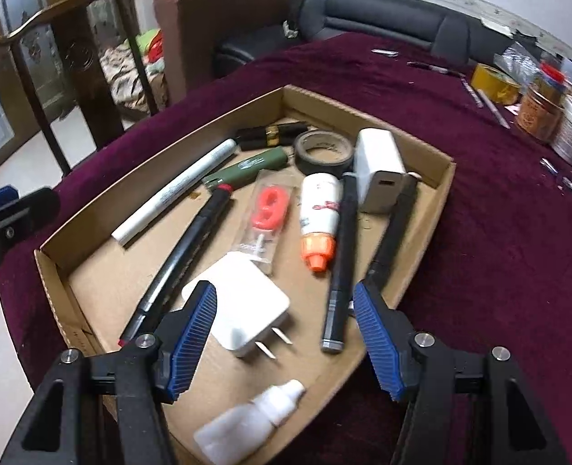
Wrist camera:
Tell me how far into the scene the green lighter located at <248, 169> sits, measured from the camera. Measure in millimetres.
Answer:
about 231 millimetres
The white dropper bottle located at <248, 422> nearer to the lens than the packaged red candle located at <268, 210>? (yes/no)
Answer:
yes
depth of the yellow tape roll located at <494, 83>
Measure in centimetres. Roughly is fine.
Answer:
about 37 centimetres
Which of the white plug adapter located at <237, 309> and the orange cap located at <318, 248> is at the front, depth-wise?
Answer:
the white plug adapter
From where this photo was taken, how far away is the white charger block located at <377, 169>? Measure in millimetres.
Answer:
about 185 millimetres
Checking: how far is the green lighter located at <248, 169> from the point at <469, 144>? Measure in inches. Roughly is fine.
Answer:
about 11 inches
